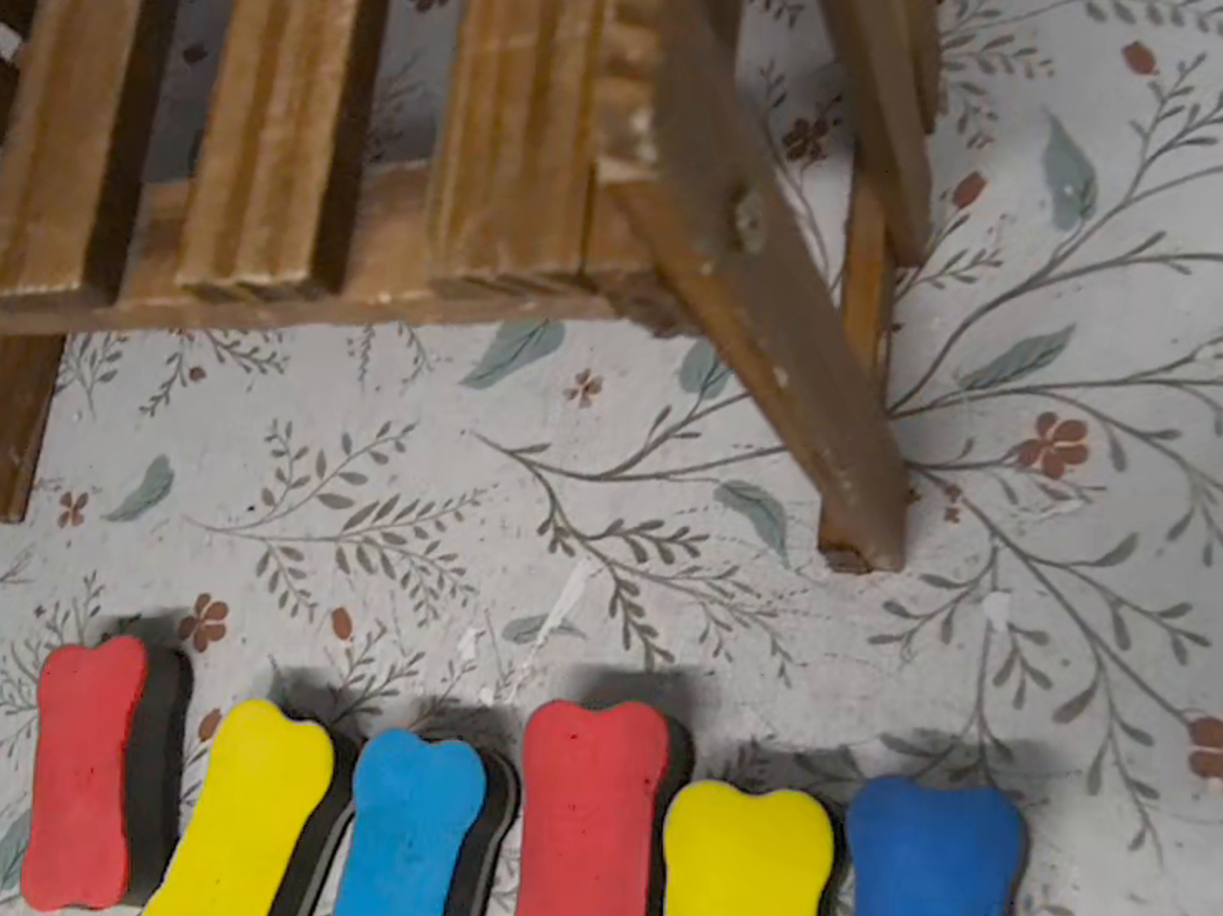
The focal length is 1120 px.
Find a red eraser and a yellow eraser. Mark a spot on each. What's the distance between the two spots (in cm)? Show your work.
Red eraser: pixel (600, 761), depth ≈ 26.4 cm
Yellow eraser: pixel (744, 850), depth ≈ 24.9 cm
Gap in the image plane ≈ 3.7 cm
Depth gap = 26.4 − 24.9 = 1.5 cm
Total distance = √(gap in the image plane² + depth gap²) = √(3.7² + 1.5²) = 4.0 cm
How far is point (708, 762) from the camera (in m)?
0.277
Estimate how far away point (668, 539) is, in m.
0.293
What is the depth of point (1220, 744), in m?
0.242
